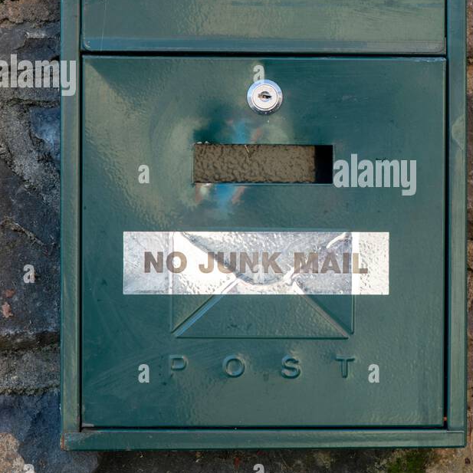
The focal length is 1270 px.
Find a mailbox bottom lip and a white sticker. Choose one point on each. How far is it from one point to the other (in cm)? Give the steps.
Mailbox bottom lip: pixel (261, 438), depth: about 80.8 cm
White sticker: pixel (254, 263), depth: about 80.1 cm
Offset in the image plane: about 11.1 cm
Depth offset = 80.8 - 80.1 = 0.7 cm
Distance = sqrt(offset in the image plane^2 + depth offset^2) = sqrt(11.1^2 + 0.7^2) = 11.1 cm
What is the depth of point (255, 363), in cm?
80.4
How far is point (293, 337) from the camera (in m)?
0.803
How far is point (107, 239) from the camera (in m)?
0.801
